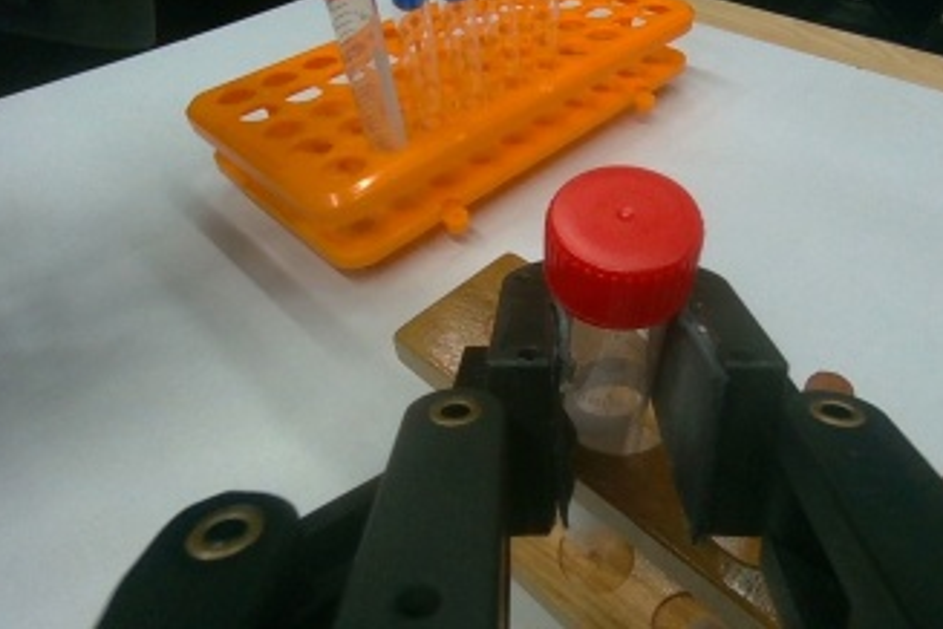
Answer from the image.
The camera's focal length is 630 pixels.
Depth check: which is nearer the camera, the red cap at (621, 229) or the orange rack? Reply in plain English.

From the camera's viewpoint, the closer of the red cap at (621, 229) and the orange rack is the red cap.

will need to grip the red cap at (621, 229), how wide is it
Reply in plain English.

The width across the red cap at (621, 229) works out to 0.016 m.

